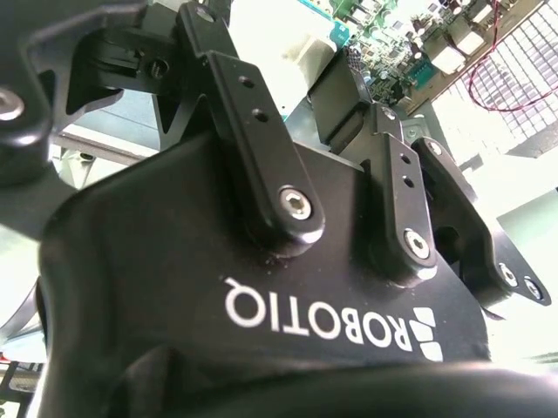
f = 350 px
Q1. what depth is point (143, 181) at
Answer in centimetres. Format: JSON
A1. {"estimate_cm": 6.9}

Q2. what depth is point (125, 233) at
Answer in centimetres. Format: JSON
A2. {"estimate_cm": 6.1}

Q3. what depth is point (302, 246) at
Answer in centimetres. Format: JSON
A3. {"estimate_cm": 7.1}

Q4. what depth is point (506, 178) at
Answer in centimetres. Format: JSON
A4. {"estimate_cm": 23.3}

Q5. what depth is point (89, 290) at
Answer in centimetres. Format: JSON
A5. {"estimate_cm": 5.6}

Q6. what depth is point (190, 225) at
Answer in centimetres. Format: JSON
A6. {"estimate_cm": 6.8}

